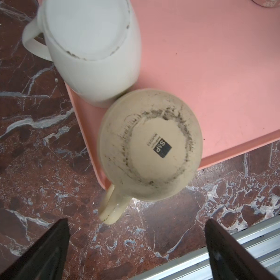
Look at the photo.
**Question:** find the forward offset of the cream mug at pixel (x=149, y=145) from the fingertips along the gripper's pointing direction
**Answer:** 4.0 centimeters

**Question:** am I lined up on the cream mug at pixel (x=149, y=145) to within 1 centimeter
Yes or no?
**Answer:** no

